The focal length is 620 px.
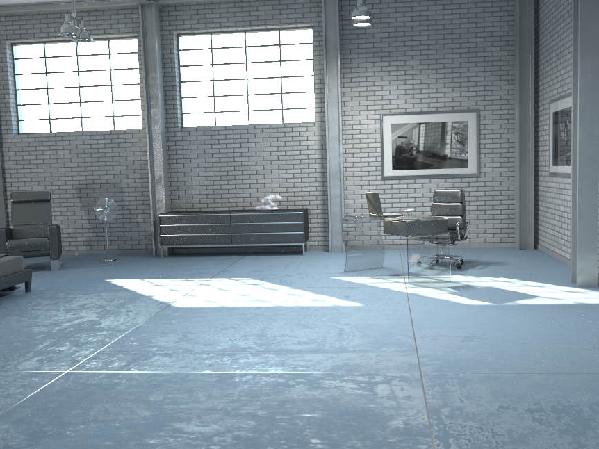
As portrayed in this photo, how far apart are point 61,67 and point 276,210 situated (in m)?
4.34

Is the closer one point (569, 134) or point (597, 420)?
point (597, 420)

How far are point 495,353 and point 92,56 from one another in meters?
8.43

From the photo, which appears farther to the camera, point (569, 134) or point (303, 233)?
point (303, 233)

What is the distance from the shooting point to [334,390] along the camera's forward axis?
362cm

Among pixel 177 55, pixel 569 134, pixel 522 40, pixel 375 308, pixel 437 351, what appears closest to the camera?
pixel 437 351

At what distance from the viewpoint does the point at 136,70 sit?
10.1 metres

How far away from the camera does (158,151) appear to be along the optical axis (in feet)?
32.0

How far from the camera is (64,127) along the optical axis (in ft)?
34.0

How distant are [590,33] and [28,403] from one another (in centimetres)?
584

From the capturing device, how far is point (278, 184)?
9.75 metres

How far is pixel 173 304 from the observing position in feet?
20.2

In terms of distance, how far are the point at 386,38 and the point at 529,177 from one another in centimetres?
300

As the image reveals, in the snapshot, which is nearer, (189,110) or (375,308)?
(375,308)

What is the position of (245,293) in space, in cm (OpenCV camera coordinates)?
(-57, 74, 658)

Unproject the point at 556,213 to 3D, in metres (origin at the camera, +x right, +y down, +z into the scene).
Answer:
(3.41, -0.15, 8.07)

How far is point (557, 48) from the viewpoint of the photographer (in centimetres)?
785

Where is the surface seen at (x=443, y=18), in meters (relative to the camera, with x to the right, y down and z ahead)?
(2.16, -3.08, 9.16)

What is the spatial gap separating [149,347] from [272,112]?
232 inches

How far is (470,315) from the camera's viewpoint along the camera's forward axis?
17.3 ft

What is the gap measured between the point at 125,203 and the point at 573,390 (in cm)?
809

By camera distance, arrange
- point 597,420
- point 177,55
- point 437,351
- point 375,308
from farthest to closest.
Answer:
point 177,55, point 375,308, point 437,351, point 597,420

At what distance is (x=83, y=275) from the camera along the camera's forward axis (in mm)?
8172
